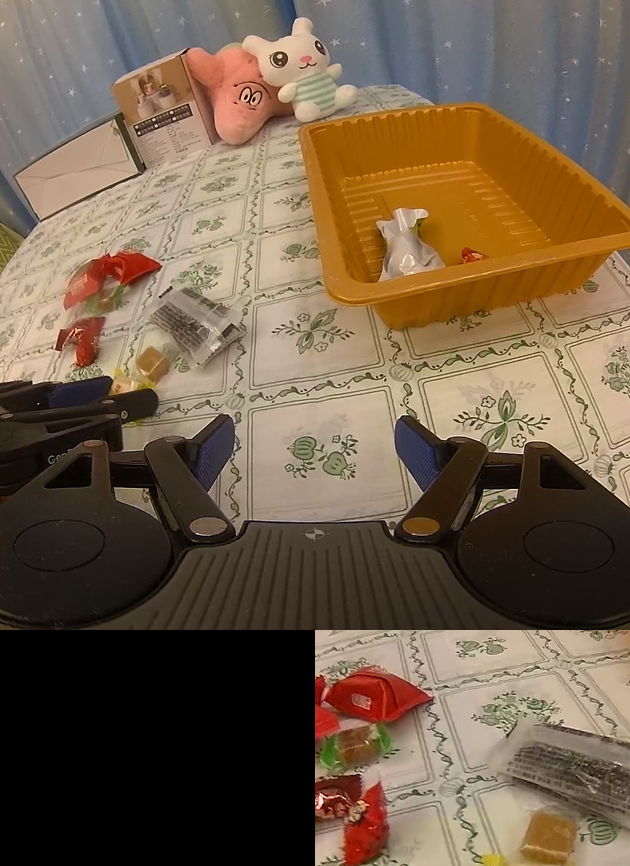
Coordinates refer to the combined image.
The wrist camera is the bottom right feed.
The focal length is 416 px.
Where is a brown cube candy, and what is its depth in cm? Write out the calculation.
Location: (549, 837)
Edge pixels: (525, 830), (574, 847)
Size in the image = sqrt((574 - 525)**2 + (847 - 830)**2) = 52 px
Real size ~ 2.2 cm
Distance = focal length * real size / size in the image = 416 * 2.2 / 52 = 17.6 cm
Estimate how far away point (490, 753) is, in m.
0.225
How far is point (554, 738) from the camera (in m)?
0.204
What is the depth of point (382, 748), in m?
0.214
